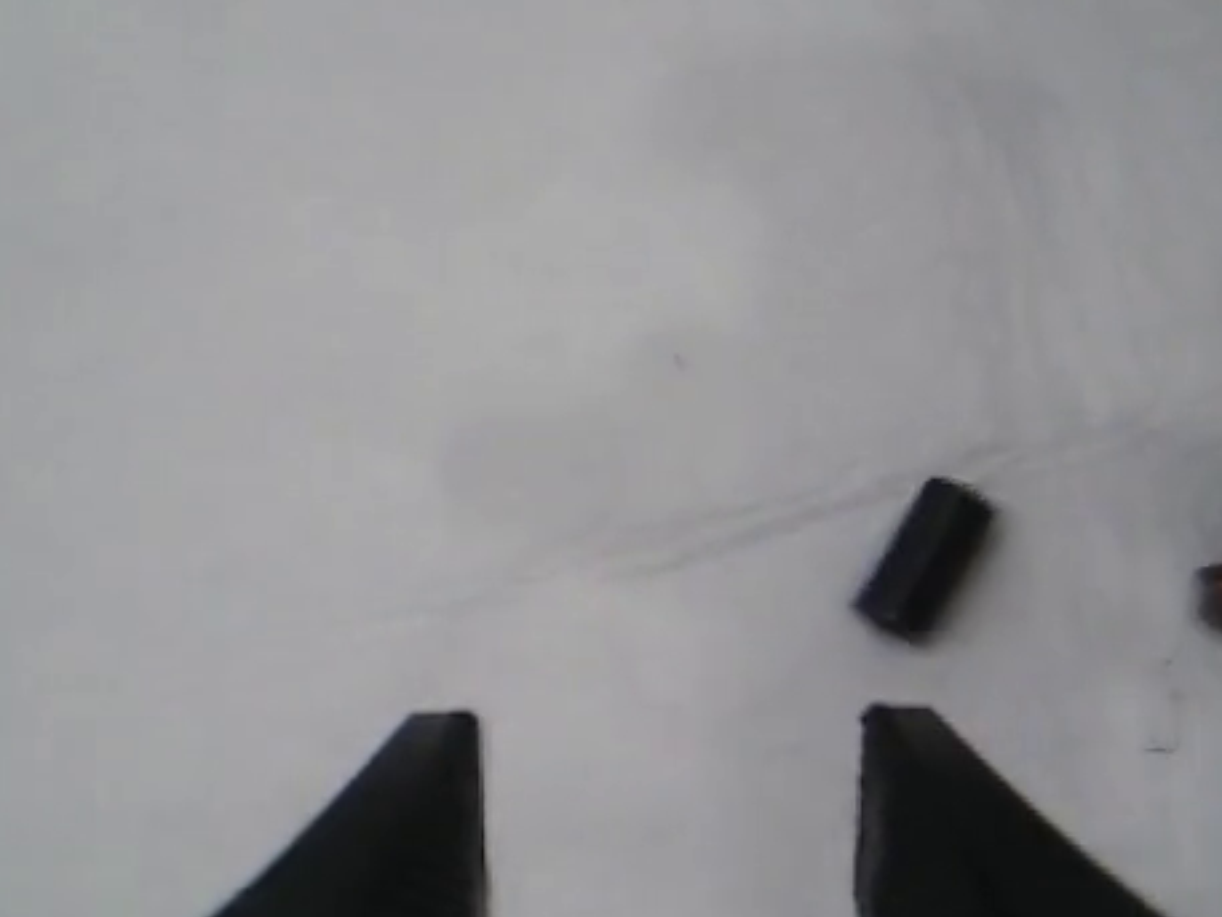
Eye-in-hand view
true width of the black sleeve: 1.7 centimetres.
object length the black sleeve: 3.7 centimetres.
